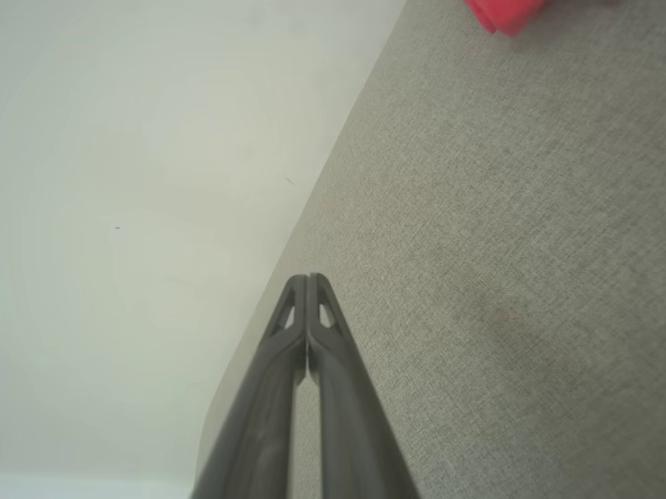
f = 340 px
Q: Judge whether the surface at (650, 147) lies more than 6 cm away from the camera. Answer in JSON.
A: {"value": true}
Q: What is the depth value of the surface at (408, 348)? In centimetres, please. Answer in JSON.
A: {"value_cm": 19.2}
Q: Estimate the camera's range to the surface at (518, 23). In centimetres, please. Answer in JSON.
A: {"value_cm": 17.5}
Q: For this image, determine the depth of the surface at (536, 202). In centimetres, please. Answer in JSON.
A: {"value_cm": 15.4}
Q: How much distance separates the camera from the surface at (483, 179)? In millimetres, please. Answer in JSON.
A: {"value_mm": 186}
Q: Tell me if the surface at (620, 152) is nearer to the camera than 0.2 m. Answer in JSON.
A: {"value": true}
